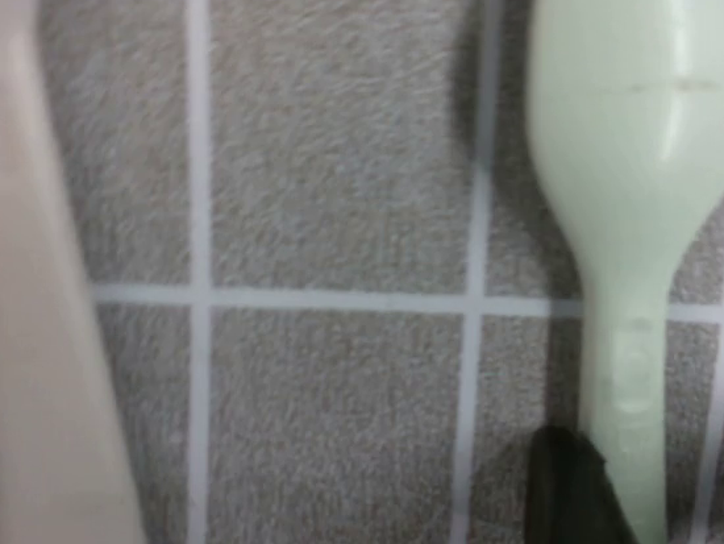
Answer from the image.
[INFO] true distance pixel (662, 83) to the mint-green spoon located at (643, 165): 10 mm
[INFO] true distance pixel (249, 341) to pixel (712, 38): 72 mm
[INFO] true distance pixel (660, 224) to pixel (554, 49): 26 mm
[INFO] true distance pixel (342, 269) to pixel (529, 260): 27 mm
